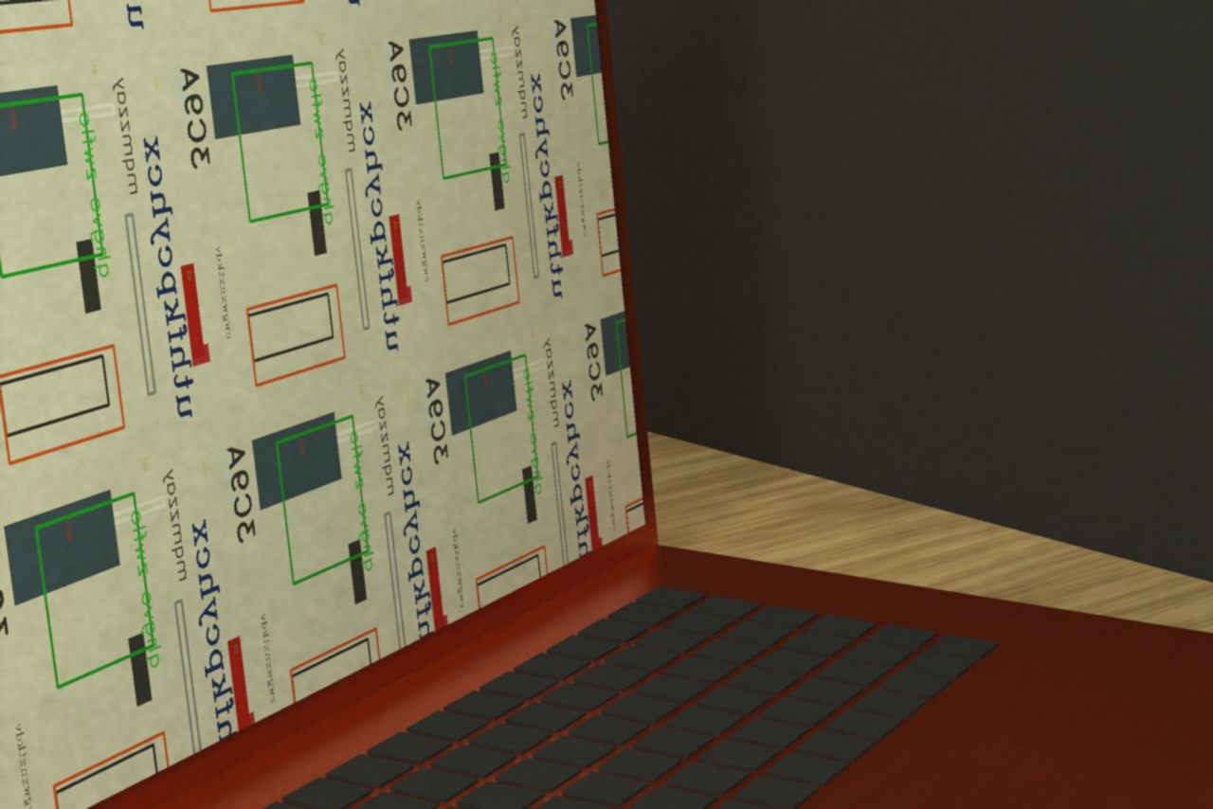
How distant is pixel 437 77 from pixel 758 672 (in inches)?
7.58

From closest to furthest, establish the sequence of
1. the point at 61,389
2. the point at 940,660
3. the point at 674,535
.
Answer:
the point at 61,389, the point at 940,660, the point at 674,535

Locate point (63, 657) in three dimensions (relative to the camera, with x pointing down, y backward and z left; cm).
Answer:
(5.8, -60.2, 12.5)

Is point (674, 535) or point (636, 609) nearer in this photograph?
point (636, 609)

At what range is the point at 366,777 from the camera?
652mm

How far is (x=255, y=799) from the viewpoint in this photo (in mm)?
639

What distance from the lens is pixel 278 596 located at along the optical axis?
0.676 meters

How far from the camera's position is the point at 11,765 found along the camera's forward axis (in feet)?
1.923

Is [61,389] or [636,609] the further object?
[636,609]

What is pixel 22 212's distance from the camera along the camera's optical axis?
59.1 cm

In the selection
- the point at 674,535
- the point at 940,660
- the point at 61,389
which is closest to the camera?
the point at 61,389

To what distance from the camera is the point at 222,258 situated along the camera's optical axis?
0.656 meters

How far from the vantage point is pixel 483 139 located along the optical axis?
30.29 inches

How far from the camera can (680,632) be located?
77.0 centimetres

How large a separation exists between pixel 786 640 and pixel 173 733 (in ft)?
0.673

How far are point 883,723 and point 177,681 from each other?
0.189 meters

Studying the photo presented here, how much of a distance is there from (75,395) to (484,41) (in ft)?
0.700

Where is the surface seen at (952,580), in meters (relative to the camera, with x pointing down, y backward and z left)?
(0.059, -0.873, -0.116)

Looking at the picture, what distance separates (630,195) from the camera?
1061 mm

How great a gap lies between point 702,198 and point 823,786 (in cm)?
41.7

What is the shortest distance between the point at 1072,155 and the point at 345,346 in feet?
1.003

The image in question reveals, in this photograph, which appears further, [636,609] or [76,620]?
[636,609]

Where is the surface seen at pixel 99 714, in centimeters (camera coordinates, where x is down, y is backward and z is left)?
(7.3, -61.3, 11.9)
